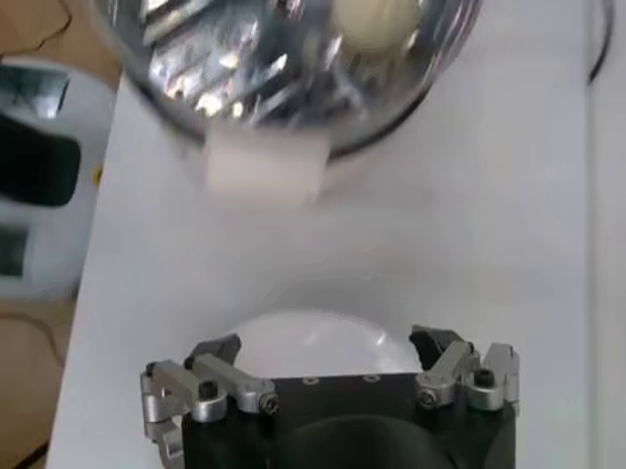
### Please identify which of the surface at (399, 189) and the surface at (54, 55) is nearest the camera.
the surface at (399, 189)

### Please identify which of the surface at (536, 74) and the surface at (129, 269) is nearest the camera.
the surface at (129, 269)

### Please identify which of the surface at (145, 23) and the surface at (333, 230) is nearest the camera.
the surface at (145, 23)

